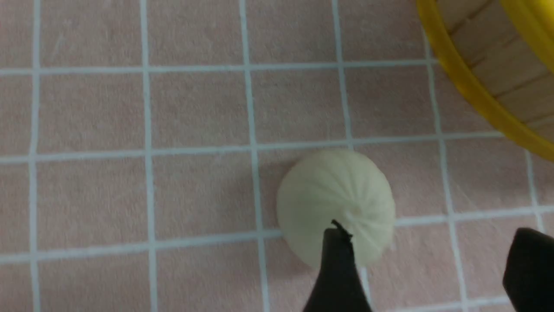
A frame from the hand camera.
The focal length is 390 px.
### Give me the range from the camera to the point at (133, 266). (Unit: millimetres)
around 174 millimetres

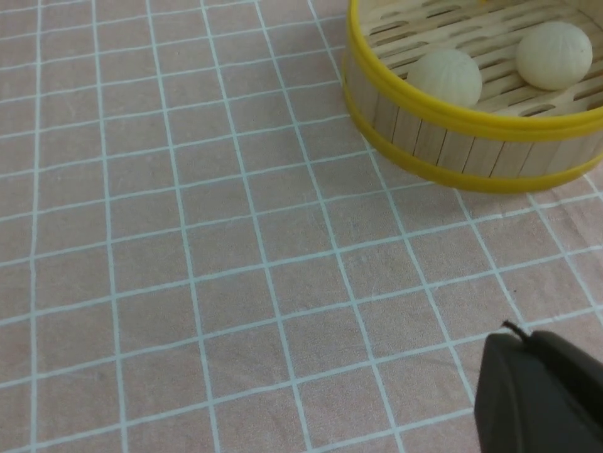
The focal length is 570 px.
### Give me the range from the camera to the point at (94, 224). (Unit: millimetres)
around 384 millimetres

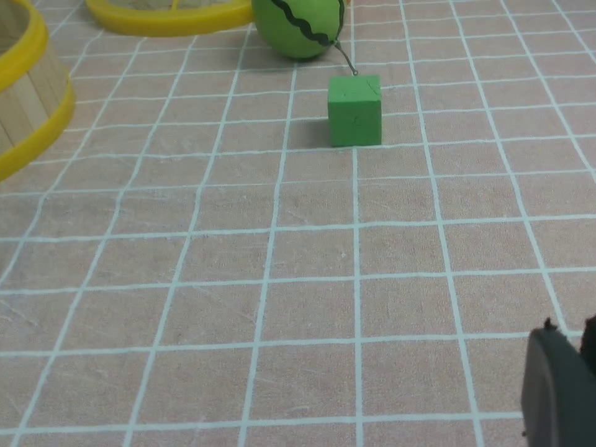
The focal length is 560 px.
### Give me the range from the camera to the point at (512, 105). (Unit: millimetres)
around 398 millimetres

